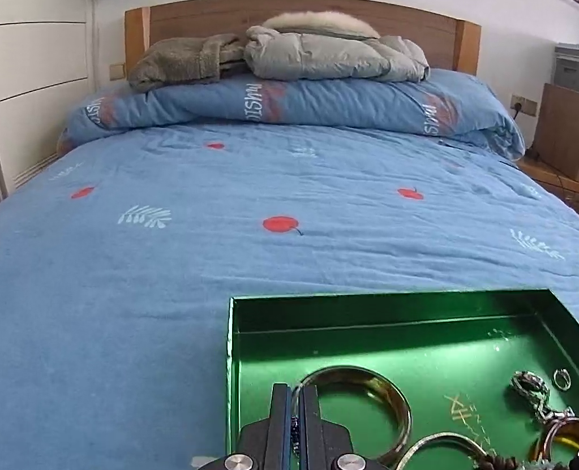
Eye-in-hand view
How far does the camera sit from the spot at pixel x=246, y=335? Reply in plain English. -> Roughly 251 mm from the viewpoint.
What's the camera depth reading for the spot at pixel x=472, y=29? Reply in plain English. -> Somewhere near 1226 mm.
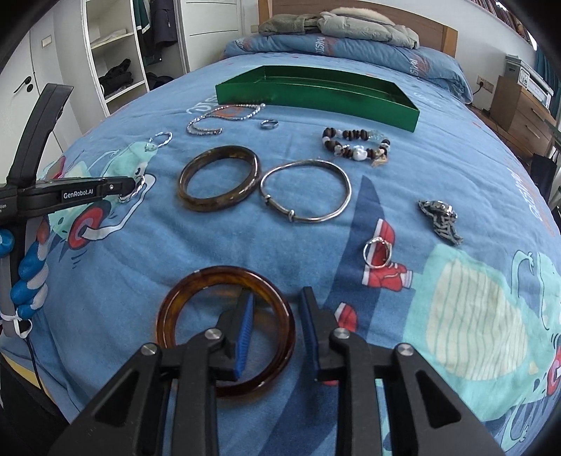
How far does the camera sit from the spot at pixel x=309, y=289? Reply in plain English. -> Roughly 107 mm from the viewpoint.
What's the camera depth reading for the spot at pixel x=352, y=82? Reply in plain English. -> Somewhere near 364 mm.
